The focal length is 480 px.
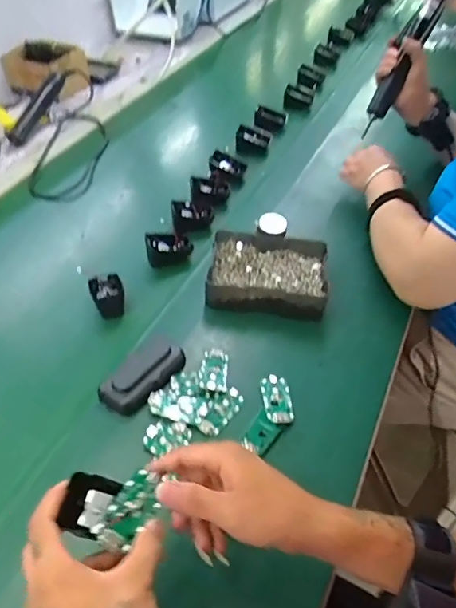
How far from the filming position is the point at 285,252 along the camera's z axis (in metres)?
0.690

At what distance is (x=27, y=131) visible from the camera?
982mm

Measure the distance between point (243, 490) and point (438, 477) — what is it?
75.1 cm

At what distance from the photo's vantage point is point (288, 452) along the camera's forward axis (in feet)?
2.052

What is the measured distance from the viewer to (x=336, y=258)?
68.0cm

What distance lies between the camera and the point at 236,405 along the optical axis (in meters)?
0.537

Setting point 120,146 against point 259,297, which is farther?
point 120,146

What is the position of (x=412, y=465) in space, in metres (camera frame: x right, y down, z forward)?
(0.452, 0.396, 1.171)

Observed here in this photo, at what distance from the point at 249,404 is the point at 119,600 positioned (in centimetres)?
27.8

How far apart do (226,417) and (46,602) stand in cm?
27.1

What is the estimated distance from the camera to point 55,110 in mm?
1010

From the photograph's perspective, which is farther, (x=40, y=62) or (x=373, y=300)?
(x=40, y=62)

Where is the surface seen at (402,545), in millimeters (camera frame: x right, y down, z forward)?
(131, 181, 354)

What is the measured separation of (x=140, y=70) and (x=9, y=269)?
2.412 feet

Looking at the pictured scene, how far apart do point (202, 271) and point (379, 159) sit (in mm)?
351

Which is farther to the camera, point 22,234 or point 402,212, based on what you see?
point 22,234

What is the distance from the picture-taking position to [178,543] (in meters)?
0.414

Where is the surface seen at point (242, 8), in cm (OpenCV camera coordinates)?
(4.9, -100.5, 167.5)

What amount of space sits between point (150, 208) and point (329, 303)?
0.329m

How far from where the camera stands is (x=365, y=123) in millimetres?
985

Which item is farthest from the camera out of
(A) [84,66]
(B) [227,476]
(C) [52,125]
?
(A) [84,66]

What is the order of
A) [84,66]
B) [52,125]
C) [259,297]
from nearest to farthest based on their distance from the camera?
1. [259,297]
2. [52,125]
3. [84,66]

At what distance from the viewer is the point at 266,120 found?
101.3 cm
